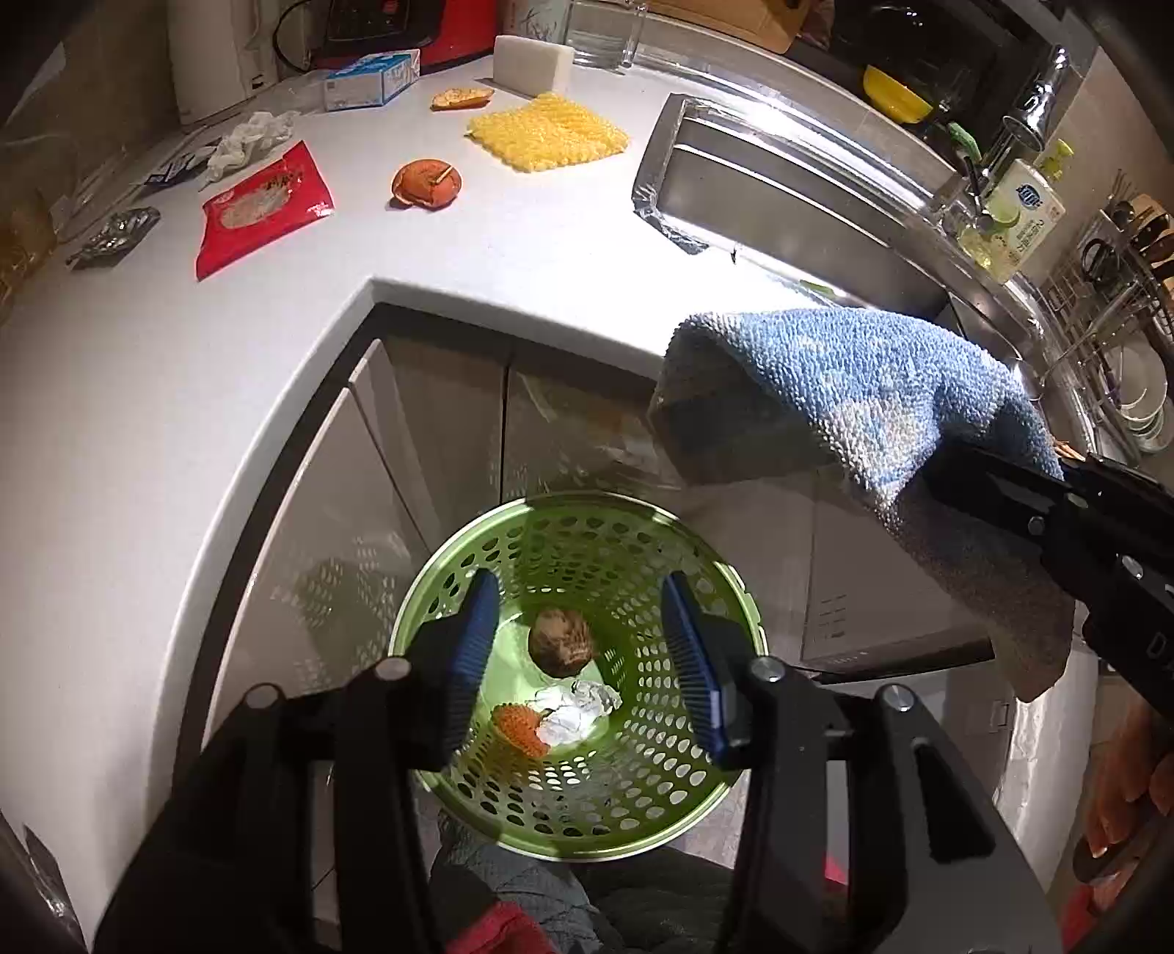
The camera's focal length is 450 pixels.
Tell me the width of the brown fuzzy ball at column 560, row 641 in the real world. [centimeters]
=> 7.8
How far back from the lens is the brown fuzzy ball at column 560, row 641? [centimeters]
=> 49.8
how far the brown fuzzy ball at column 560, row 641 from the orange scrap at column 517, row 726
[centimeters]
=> 11.3
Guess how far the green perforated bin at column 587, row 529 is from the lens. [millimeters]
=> 362
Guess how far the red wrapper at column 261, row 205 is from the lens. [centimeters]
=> 19.5
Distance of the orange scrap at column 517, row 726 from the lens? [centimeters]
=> 44.7
